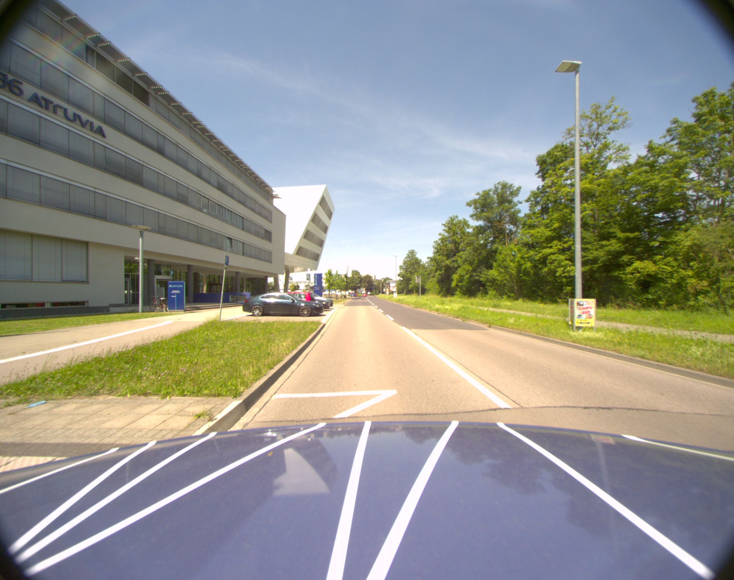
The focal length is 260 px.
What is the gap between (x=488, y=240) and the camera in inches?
1681

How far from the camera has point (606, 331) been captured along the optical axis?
339 inches

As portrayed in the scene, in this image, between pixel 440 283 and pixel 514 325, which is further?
pixel 440 283

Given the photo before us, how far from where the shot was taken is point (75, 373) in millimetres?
4213

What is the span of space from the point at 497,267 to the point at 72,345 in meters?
41.2

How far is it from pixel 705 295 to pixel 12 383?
92.7ft

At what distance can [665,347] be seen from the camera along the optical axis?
619 centimetres

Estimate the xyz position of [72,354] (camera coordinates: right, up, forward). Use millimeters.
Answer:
(-7224, -1488, 6283)

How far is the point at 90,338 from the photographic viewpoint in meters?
8.34

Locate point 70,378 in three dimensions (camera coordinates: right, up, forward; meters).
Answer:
(-4.68, -1.35, 4.05)

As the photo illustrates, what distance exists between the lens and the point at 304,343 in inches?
297

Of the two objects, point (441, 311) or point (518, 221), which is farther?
point (518, 221)

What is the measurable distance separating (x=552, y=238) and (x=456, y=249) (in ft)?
83.4

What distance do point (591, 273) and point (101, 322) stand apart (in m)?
31.1

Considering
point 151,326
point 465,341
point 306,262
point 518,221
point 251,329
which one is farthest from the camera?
point 306,262

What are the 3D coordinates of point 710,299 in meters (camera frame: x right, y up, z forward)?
(18.22, -0.36, 13.72)

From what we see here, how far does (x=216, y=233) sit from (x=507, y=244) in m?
36.9

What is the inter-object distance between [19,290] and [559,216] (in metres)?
37.8

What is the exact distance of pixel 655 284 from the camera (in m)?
16.7

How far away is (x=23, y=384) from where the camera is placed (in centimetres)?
424

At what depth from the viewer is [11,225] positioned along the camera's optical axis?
13.3 m

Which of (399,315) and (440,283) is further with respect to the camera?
(440,283)

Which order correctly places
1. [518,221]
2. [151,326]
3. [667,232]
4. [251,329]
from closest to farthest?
[251,329], [151,326], [667,232], [518,221]
